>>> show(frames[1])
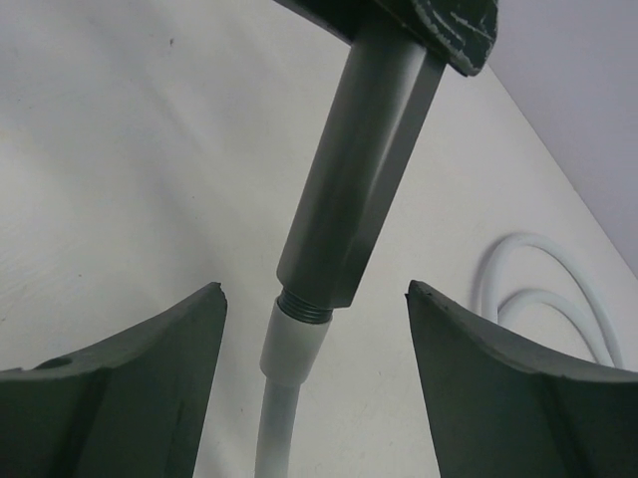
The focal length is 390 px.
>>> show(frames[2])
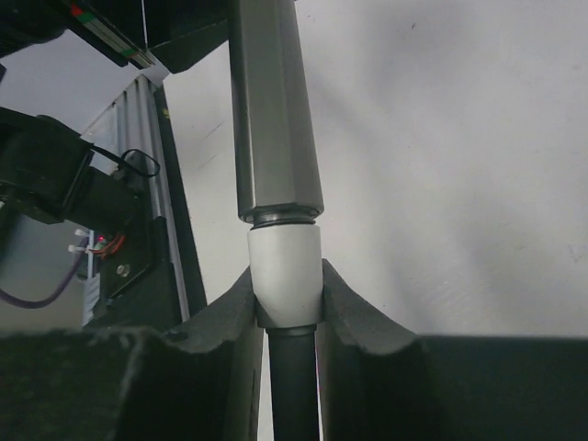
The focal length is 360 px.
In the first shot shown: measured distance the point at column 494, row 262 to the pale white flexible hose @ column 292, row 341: 33.4 centimeters
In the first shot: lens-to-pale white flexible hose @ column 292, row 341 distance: 13.8 centimeters
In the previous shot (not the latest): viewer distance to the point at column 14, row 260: 19.4 centimeters
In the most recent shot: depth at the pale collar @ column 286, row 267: 10.4 centimeters
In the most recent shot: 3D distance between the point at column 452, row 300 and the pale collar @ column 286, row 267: 13.2 centimeters
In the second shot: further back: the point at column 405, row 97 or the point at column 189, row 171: the point at column 189, row 171
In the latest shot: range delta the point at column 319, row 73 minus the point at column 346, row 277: 10.5 centimeters
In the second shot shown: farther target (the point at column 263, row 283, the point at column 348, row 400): the point at column 263, row 283
